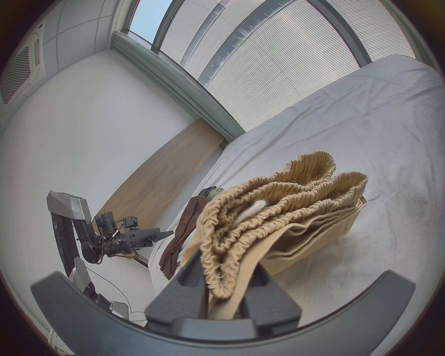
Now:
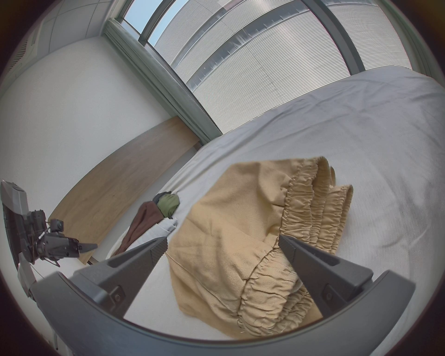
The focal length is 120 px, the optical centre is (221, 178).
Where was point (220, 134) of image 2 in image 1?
[243, 132]
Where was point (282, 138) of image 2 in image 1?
[306, 138]
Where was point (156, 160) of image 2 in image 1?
[189, 160]
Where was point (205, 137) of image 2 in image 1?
[229, 136]
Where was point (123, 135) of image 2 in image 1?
[156, 141]
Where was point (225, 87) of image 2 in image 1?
[244, 88]
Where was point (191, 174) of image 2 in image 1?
[228, 170]
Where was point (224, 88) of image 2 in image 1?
[243, 89]
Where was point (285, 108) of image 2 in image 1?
[304, 106]
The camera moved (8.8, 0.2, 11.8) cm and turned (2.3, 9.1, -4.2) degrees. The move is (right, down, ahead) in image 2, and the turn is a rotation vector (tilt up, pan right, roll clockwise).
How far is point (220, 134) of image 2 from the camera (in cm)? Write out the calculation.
Same point in image 1: (243, 132)
Lens distortion: small
Corrected for the turn = (243, 132) rotated by (-2.3, -9.1, 4.2) degrees = (227, 139)
Disparity in x = 227 − 220 = 7 px, too small to triangulate
Depth ≈ 120.6 cm
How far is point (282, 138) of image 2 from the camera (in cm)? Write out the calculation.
Same point in image 1: (306, 138)
Lens distortion: too large to triangulate
Depth ≈ 31.4 cm
